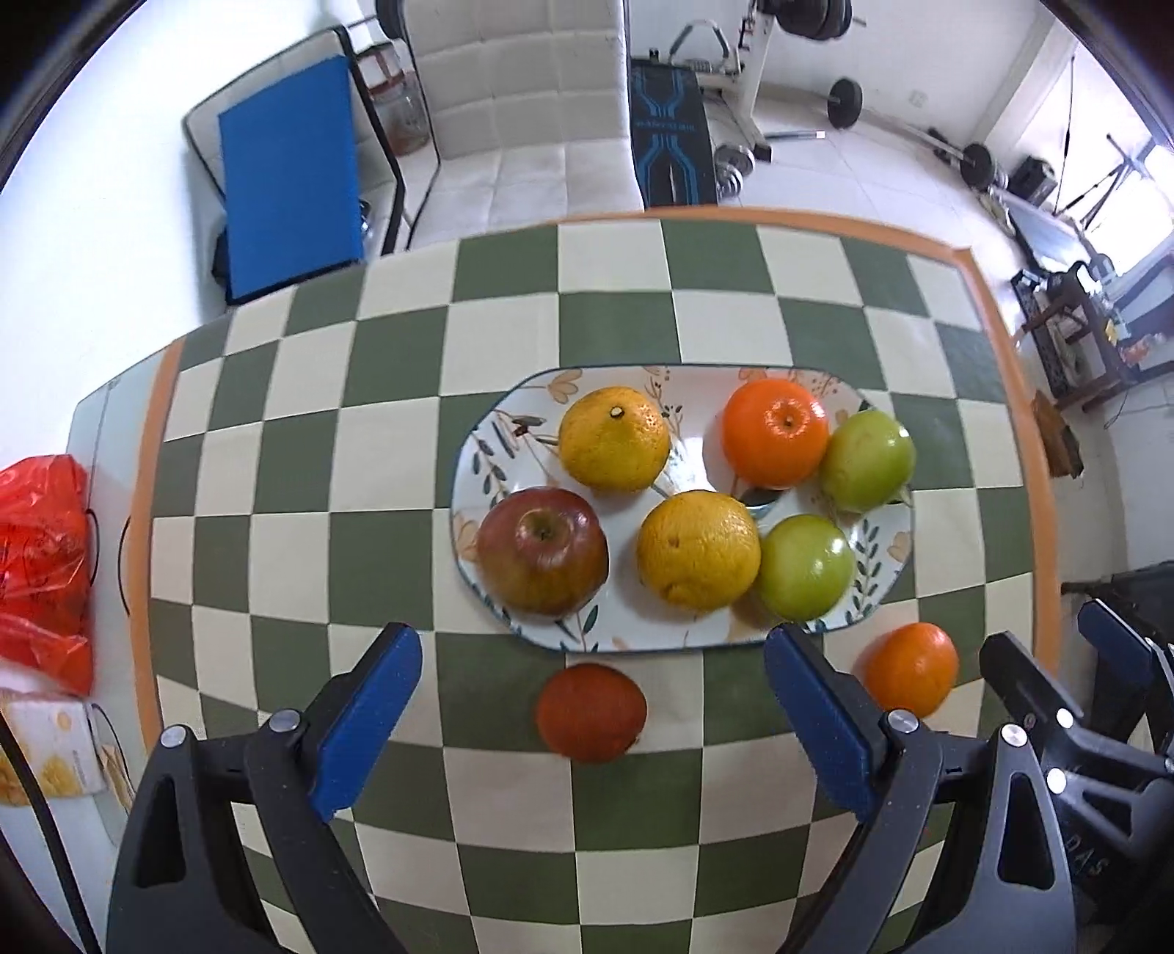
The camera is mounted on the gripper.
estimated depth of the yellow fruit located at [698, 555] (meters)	0.194
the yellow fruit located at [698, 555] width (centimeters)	5.8
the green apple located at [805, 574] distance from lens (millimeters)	199
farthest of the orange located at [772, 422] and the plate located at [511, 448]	plate
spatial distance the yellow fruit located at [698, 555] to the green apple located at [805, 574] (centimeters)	5.8
